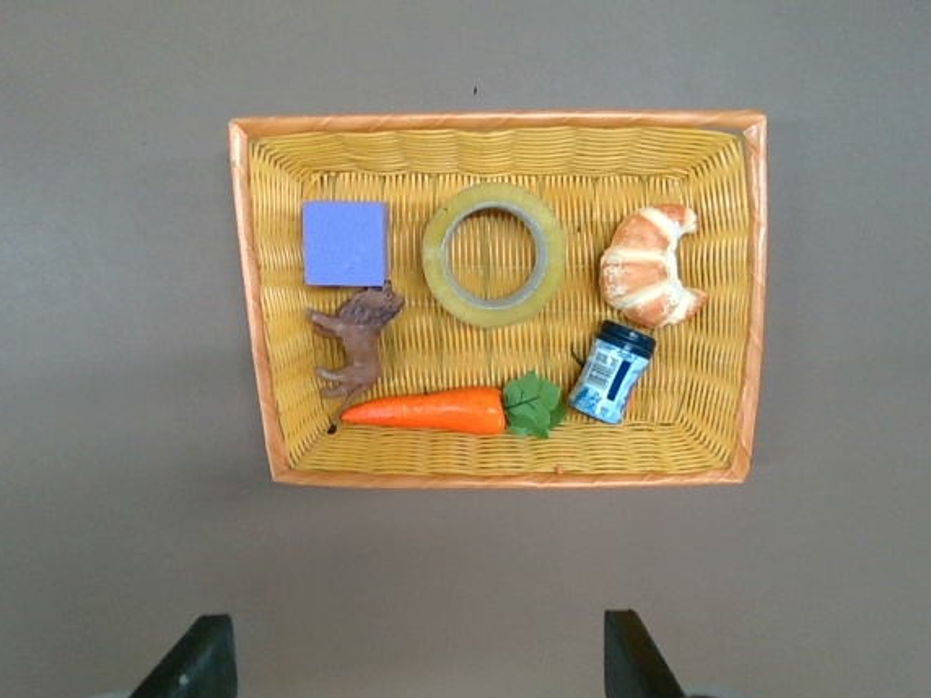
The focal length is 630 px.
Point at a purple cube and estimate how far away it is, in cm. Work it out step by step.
Pixel: (345, 231)
Edges: (303, 243), (386, 243)
Size in the image = 386 − 303 = 83 px
Actual size ≈ 6.1 cm
Distance = focal length × actual size ÷ size in the image = 630 × 6.1 ÷ 83 = 46.3 cm
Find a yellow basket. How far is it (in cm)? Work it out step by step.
Pixel: (598, 166)
Edges: (248, 302), (764, 296)
Size in the image = √((764 − 248)² + (302 − 296)²) = 516 px
Actual size ≈ 39.2 cm
Distance = focal length × actual size ÷ size in the image = 630 × 39.2 ÷ 516 = 47.9 cm
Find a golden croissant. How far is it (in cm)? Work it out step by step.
Pixel: (642, 285)
Edges: (642, 209), (658, 326)
Size in the image = √((658 − 642)² + (326 − 209)²) = 118 px
Actual size ≈ 9.3 cm
Distance = focal length × actual size ÷ size in the image = 630 × 9.3 ÷ 118 = 49.7 cm
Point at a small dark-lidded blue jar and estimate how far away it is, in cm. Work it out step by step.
Pixel: (624, 350)
Edges: (592, 415), (631, 329)
Size in the image = √((631 − 592)² + (415 − 329)²) = 94 px
Actual size ≈ 7.6 cm
Distance = focal length × actual size ÷ size in the image = 630 × 7.6 ÷ 94 = 50.9 cm
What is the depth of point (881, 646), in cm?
61.0
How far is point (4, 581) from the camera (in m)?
0.602
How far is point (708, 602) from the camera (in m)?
0.601
